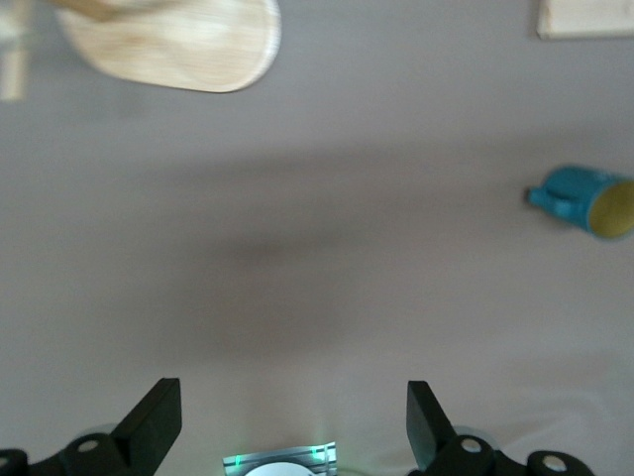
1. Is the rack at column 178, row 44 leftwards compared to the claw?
Yes
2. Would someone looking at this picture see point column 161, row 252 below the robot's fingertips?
No
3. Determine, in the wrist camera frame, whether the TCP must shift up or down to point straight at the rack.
Up
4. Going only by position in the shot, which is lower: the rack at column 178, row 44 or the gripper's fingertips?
The gripper's fingertips
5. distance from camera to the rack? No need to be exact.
16 in
